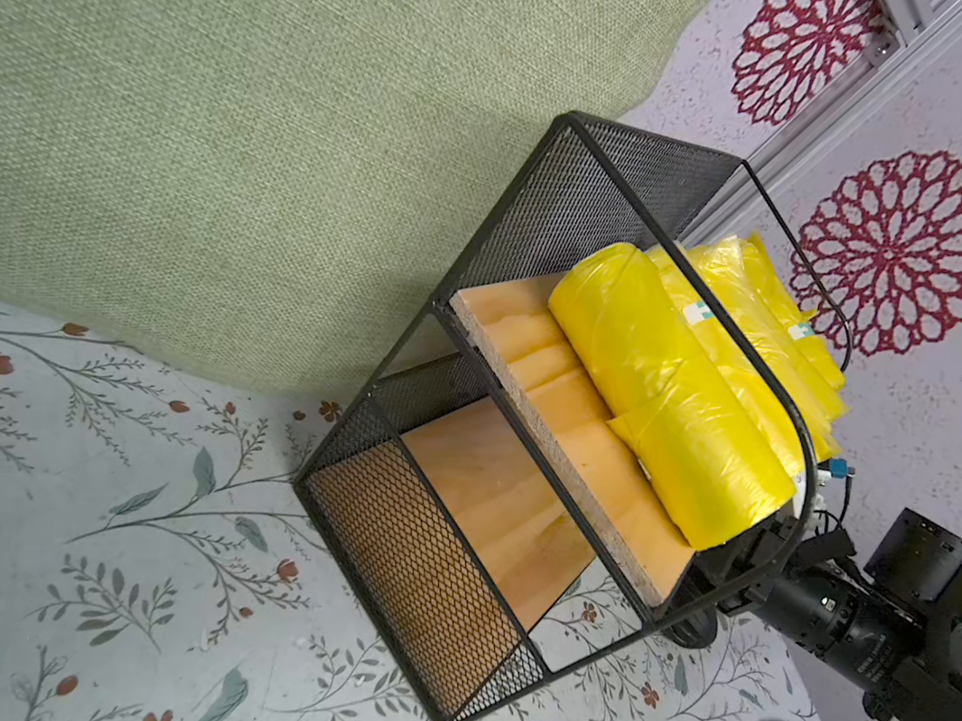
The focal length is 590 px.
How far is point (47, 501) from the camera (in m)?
0.261
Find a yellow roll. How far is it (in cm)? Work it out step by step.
Position in the image: (718, 477)
Edges: (579, 264), (748, 526)
Size in pixels = sqrt((748 - 579)**2 + (526 - 264)**2) = 312 px
Real size ~ 13.1 cm
Depth = focal length * real size / size in pixels = 590 * 13.1 / 312 = 24.8 cm
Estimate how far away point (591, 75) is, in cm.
27.0
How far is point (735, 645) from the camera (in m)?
0.560
